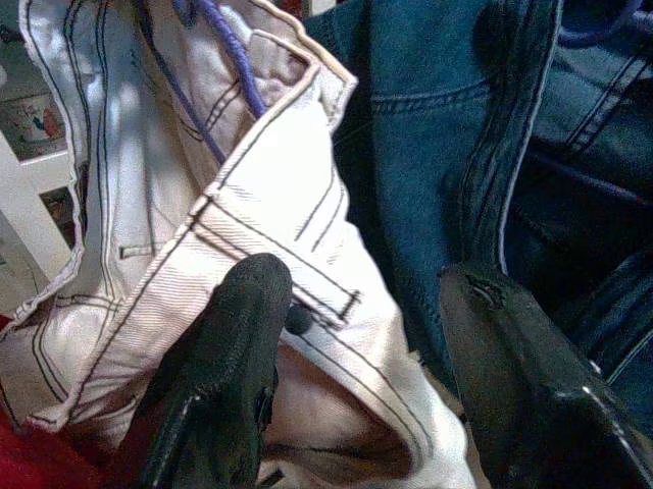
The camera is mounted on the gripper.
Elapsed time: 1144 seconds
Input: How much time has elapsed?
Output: The elapsed time is 1144 seconds.
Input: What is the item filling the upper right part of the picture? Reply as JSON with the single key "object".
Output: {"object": "blue denim garment"}
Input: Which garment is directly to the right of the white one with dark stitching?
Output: The dark blue denim one
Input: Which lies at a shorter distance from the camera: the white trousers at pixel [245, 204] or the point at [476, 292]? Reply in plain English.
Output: It's the point at [476, 292].
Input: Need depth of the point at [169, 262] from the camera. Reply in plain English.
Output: That's 11.1 cm.
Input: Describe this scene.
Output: A two-fingered black gripper reaches toward clothes seen up close. A pale garment with dark stitching and a belt loop is in the middle, with blue denim beside it and purple hanger-like strips among the clothes. Something bright red shows in the lower left corner, and part of a white frame is visible at the left edge.
